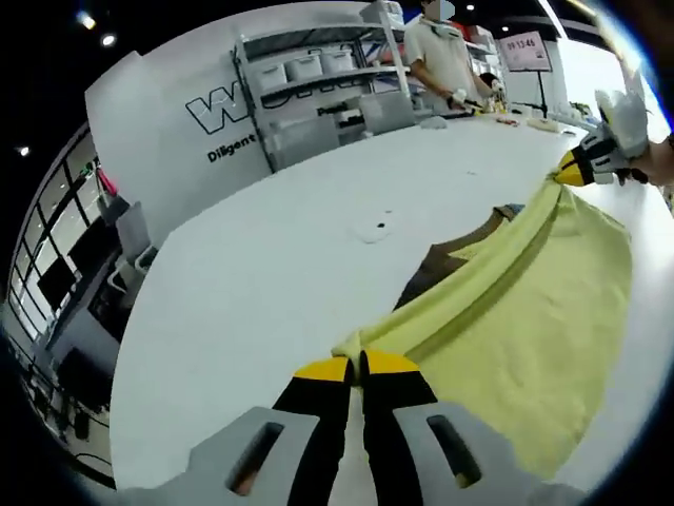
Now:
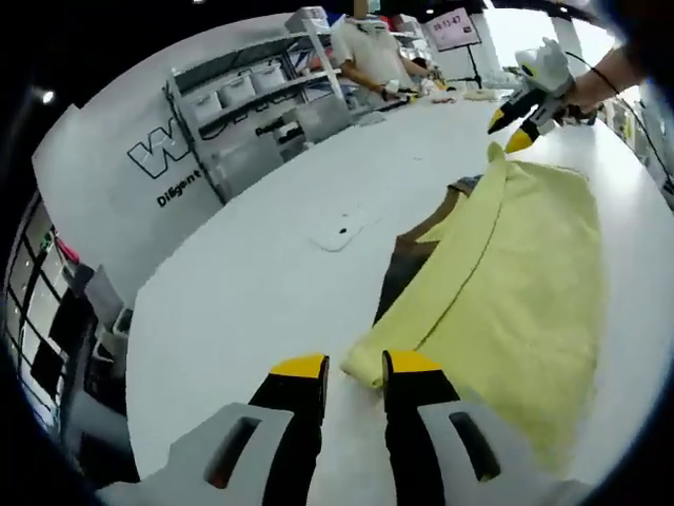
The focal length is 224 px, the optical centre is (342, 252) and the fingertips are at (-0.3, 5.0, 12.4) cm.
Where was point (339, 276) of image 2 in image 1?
[365, 269]
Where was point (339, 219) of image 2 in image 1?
[381, 214]
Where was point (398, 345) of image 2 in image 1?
[389, 349]
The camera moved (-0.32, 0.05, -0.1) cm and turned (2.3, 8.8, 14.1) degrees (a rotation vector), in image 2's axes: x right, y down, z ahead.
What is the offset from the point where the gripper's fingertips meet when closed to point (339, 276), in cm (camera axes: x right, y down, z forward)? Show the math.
Match in image 1: (365, 269)
Lens distortion: small
With the camera's turn undone = (365, 269) rotated by (-2.3, -8.8, -14.1) degrees = (335, 276)
Shift in x = 335 − 339 = -4 px, too small to triangulate
Depth by eye ≈ 22.9 cm
Right of the camera = (x − centre x) × depth / focal length = (339 − 342) × 22.9 / 224 = -0.3 cm
Down from the camera = (y − centre y) × depth / focal length = (276 − 252) × 22.9 / 224 = 2.5 cm
Offset = (right, down, depth) − fingertips = (-0.3, 2.5, 22.9) − (-0.3, 5.0, 12.4) = (0.0, -2.5, 10.5) cm
If I closed now, would that point be between the fingertips? no
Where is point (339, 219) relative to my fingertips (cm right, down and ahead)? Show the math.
Match in image 1: (381, 214)
Lens distortion: small
With the camera's turn undone = (381, 214) rotated by (-2.3, -8.8, -14.1) degrees = (337, 219)
Shift in x = 337 − 339 = -2 px, too small to triangulate
Depth by eye ≈ 31.4 cm
Right of the camera = (x − centre x) × depth / focal length = (339 − 342) × 31.4 / 224 = -0.4 cm
Down from the camera = (y − centre y) × depth / focal length = (219 − 252) × 31.4 / 224 = -4.6 cm
Offset = (right, down, depth) − fingertips = (-0.4, -4.6, 31.4) − (-0.3, 5.0, 12.4) = (-0.1, -9.6, 19.0) cm
If I closed now, would that point be between the fingertips? no
